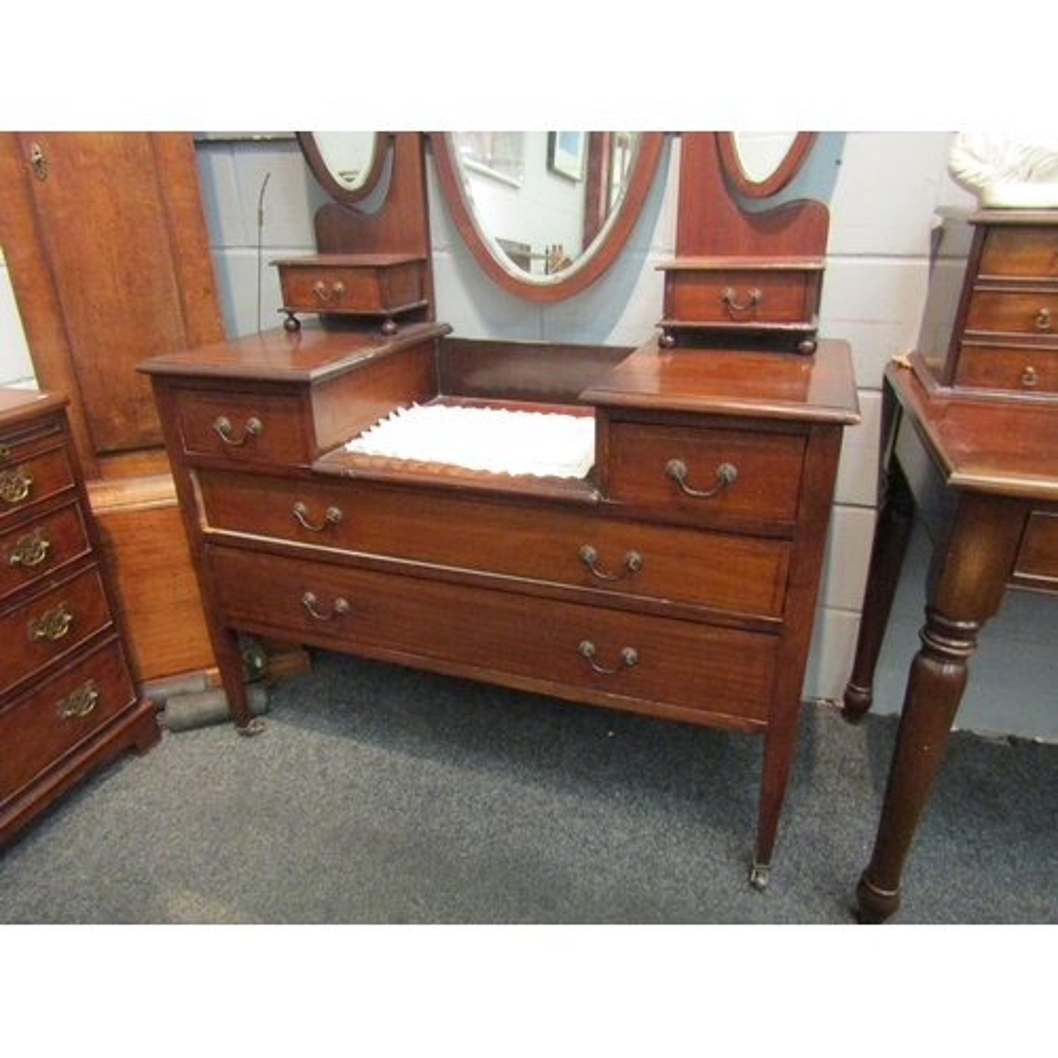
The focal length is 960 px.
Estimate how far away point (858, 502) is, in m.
1.823
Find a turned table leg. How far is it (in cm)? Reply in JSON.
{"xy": [938, 680], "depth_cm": 132.0}
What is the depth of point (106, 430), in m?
1.930
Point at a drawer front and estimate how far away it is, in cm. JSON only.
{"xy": [508, 540], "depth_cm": 149.2}
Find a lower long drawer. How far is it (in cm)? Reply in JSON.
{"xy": [504, 635], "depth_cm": 156.8}
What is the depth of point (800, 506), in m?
1.314
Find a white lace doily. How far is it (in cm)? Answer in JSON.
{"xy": [485, 441], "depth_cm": 158.8}
